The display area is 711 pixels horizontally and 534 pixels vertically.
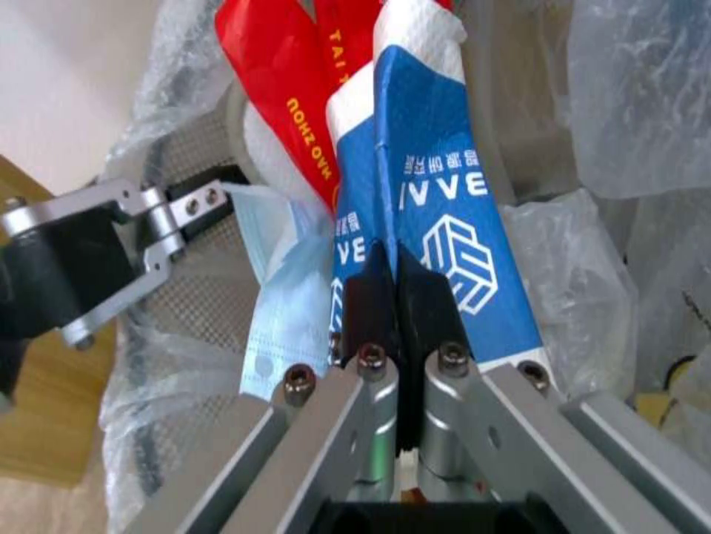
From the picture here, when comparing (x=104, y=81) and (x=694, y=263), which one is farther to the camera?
(x=104, y=81)

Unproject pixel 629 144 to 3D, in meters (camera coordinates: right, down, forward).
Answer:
(0.323, -0.107, 0.427)

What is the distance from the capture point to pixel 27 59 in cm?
86.6

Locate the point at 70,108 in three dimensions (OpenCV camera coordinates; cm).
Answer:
(-76.8, -31.2, 95.5)

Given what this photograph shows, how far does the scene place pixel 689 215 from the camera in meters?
0.379

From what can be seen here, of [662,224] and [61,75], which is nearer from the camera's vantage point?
[662,224]

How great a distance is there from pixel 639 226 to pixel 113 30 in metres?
1.077

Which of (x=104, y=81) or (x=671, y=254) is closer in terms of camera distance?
(x=671, y=254)

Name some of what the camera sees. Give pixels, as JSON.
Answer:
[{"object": "pale blue mask", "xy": [278, 311]}, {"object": "red wrapper", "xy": [289, 96]}, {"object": "blue-white carton", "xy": [444, 185]}]

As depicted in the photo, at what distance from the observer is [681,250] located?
370 millimetres

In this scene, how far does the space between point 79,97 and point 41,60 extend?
0.089m

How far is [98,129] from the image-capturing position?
3.298ft

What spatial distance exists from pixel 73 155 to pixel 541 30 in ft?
3.976

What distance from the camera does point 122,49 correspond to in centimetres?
88.4

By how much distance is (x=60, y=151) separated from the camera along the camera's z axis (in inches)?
40.45

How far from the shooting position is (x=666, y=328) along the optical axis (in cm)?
34.9

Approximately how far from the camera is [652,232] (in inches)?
15.24

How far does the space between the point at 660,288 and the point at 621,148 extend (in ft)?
0.453
